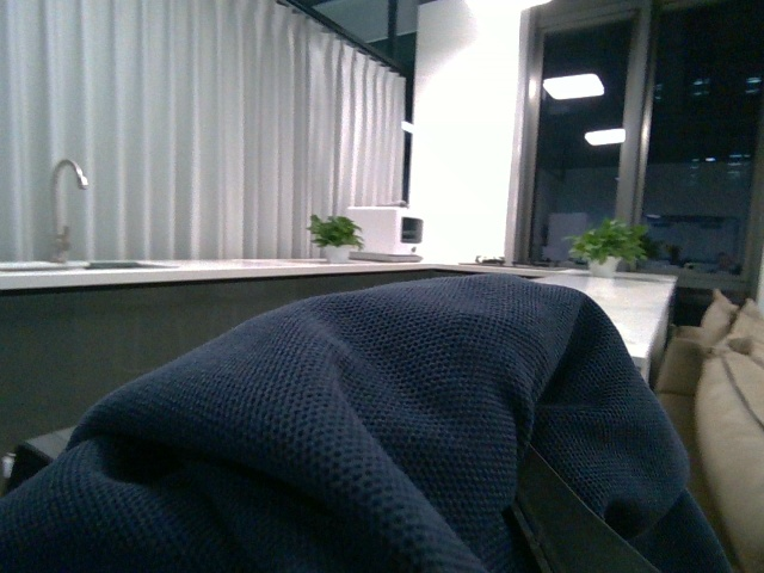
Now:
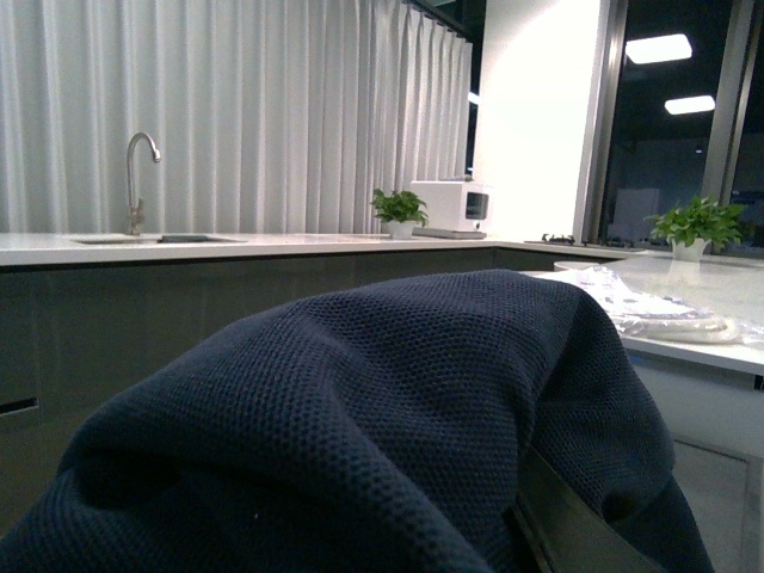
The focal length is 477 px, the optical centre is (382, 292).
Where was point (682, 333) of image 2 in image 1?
hidden
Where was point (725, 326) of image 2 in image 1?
hidden
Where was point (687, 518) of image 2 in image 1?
on the gripper
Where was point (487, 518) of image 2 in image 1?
on the gripper
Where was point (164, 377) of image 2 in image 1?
on the gripper
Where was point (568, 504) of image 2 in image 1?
on the gripper
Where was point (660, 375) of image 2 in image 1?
hidden
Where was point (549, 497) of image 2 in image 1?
on the gripper
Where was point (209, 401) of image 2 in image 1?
on the gripper
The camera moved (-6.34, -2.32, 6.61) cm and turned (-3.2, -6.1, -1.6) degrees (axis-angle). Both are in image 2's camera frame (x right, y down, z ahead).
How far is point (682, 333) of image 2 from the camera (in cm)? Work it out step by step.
In image 1: hidden, so can't triangulate
Estimated depth: about 67.7 cm
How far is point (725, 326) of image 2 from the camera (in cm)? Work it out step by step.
In image 1: hidden, so can't triangulate
Estimated depth: about 68.0 cm
